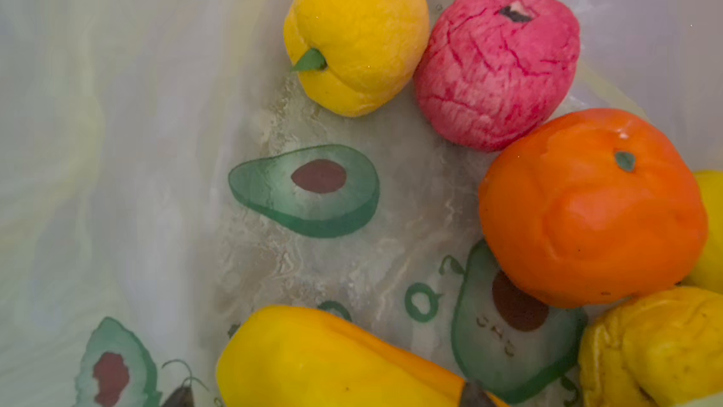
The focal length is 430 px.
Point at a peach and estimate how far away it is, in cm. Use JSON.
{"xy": [682, 353], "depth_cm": 13.9}
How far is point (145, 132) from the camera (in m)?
0.19
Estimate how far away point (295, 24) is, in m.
0.19
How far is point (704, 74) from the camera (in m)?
0.28
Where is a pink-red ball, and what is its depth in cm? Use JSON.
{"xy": [496, 65], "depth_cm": 17.4}
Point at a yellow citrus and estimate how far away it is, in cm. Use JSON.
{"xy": [354, 28], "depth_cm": 17.1}
